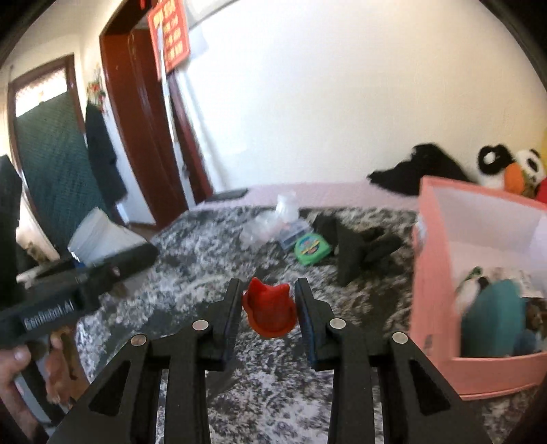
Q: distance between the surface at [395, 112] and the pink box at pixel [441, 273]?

22.1 inches

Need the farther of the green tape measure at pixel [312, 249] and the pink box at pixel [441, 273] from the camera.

the green tape measure

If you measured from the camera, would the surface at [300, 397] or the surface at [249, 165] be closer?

the surface at [300, 397]

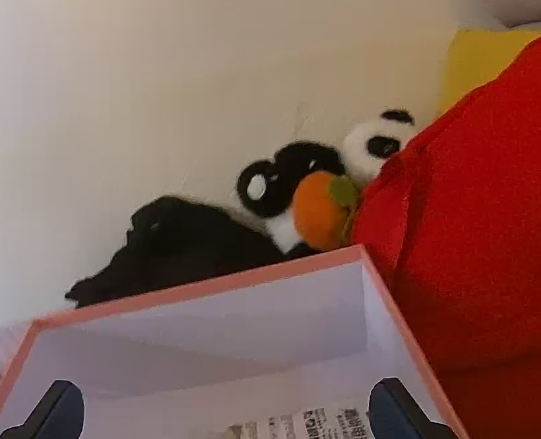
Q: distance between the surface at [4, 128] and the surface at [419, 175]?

26.2 inches

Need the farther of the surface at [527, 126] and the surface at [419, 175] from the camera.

the surface at [419, 175]

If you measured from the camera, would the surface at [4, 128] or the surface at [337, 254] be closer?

the surface at [337, 254]

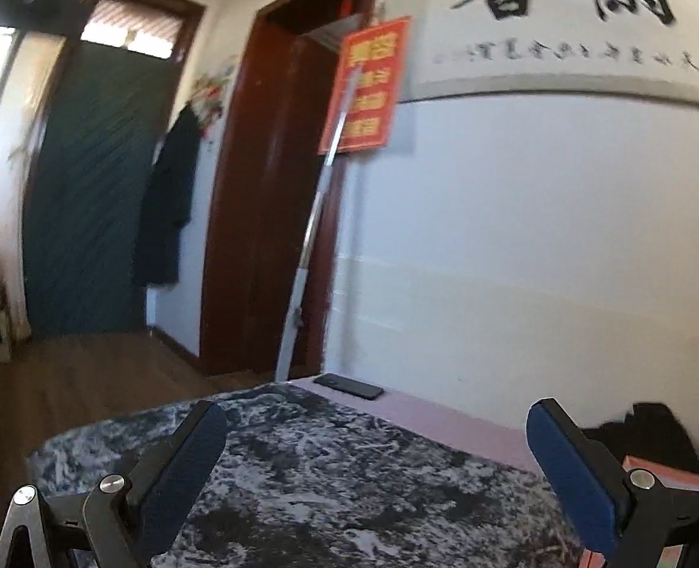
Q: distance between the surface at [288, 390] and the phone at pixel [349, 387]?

6.0 inches

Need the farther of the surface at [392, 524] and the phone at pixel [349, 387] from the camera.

the phone at pixel [349, 387]

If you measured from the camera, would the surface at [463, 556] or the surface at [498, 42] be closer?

the surface at [463, 556]

